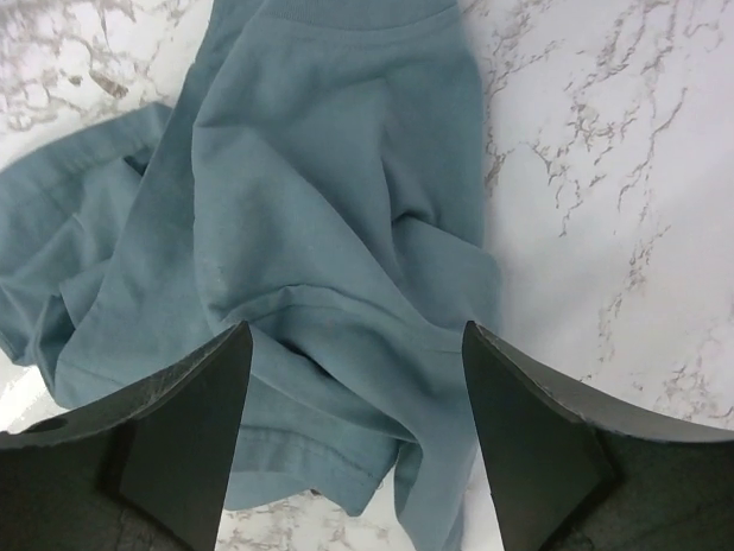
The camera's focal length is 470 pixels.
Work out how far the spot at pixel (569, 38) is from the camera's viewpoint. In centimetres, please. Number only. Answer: 24.6
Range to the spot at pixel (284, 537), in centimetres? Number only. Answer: 30.5
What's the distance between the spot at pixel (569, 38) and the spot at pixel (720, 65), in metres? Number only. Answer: 0.078
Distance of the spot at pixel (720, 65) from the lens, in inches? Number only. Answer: 9.5
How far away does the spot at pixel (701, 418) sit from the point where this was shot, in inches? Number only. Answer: 10.5
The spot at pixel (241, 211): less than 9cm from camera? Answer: no
